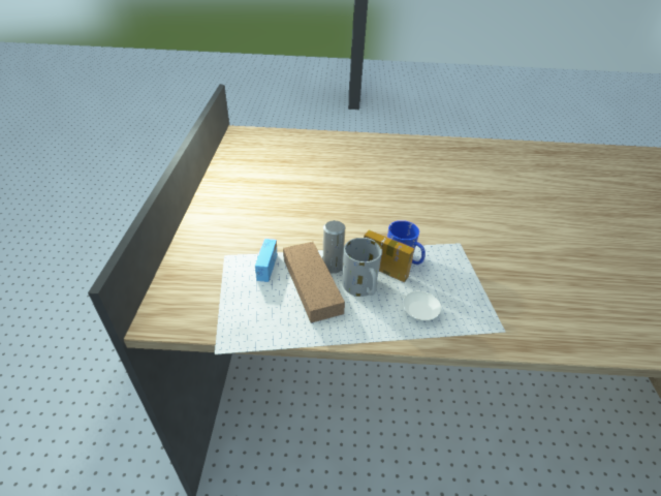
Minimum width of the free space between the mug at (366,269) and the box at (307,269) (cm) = 2.8
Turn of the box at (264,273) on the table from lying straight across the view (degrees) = 83
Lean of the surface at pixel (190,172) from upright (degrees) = 0
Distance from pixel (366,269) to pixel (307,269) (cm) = 15.1
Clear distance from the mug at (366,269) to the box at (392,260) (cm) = 2.4
